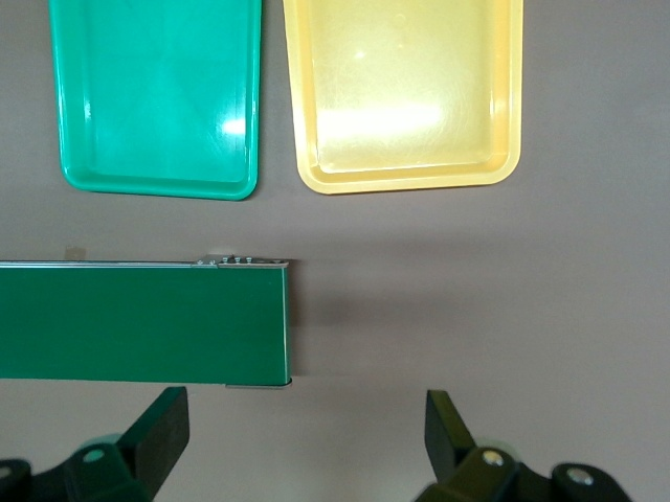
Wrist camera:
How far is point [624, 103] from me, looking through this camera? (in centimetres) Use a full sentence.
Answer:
The depth of point [624, 103] is 47.9 cm.
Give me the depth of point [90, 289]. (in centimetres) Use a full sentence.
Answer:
The estimated depth of point [90, 289] from the camera is 49.1 cm.
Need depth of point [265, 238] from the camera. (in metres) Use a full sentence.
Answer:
The z-distance from the camera to point [265, 238] is 0.538 m.
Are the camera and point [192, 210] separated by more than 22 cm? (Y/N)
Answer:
Y
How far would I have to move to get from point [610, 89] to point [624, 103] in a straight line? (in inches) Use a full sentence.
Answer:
Point [610, 89] and point [624, 103] are 0.9 in apart.
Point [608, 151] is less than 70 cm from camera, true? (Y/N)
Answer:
Y
